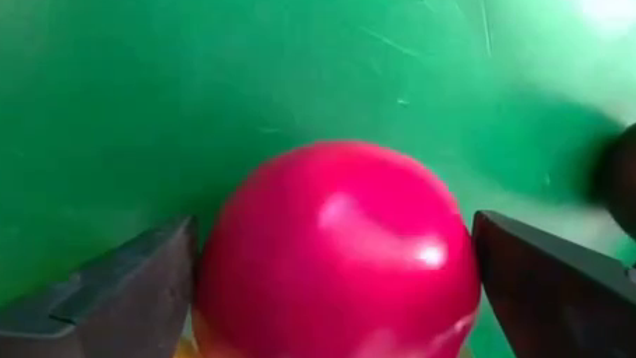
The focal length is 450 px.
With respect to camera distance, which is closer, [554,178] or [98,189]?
[98,189]

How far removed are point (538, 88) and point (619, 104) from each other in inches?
2.34

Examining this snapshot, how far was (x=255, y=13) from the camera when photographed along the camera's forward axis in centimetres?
12.5

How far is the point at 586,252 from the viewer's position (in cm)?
8.4

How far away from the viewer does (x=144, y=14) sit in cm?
11.2

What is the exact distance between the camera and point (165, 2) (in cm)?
11.4

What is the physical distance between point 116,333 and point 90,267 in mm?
13

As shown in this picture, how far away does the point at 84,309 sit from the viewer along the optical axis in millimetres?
60

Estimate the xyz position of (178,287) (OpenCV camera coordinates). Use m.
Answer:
(-0.028, 0.022, 0.092)

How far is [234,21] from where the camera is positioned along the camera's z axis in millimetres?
123

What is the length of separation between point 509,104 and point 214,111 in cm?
12.0

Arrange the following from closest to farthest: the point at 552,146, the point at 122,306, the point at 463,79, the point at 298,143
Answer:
the point at 122,306 → the point at 298,143 → the point at 463,79 → the point at 552,146

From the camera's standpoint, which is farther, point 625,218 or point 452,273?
point 625,218

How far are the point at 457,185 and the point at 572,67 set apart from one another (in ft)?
0.245

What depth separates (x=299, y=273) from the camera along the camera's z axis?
0.088 m

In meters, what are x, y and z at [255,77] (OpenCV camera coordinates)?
(-0.018, -0.030, 0.130)

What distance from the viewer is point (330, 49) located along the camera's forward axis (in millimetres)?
139

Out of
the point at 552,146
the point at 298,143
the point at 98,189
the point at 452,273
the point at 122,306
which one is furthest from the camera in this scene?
the point at 552,146

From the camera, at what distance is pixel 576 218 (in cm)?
22.3

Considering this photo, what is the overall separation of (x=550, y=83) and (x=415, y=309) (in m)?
0.143

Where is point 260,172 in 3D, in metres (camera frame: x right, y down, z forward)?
(-0.013, -0.002, 0.104)

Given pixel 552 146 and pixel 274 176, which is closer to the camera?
pixel 274 176

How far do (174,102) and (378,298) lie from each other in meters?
0.075
